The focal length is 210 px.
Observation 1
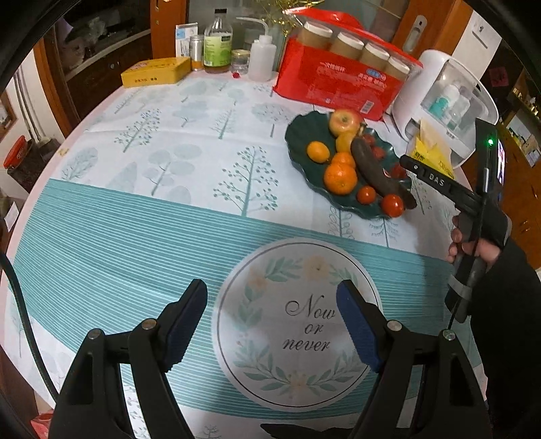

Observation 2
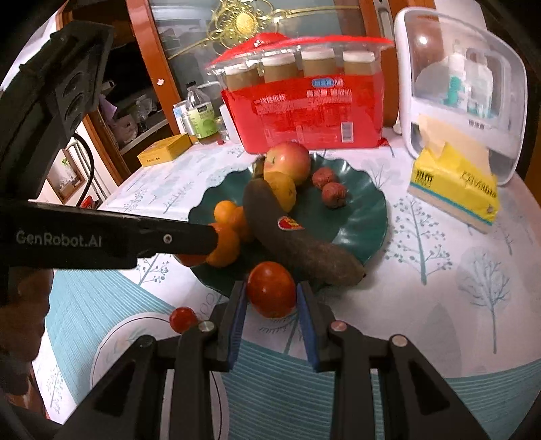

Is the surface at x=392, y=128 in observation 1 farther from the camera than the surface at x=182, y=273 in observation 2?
yes

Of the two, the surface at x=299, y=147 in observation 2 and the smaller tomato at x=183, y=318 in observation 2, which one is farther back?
surface at x=299, y=147 in observation 2

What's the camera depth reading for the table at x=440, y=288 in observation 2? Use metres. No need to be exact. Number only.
0.14

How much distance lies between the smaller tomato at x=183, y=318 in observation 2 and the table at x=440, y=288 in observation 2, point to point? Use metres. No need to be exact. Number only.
0.24

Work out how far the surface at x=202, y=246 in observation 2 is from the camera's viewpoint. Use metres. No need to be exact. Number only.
0.12

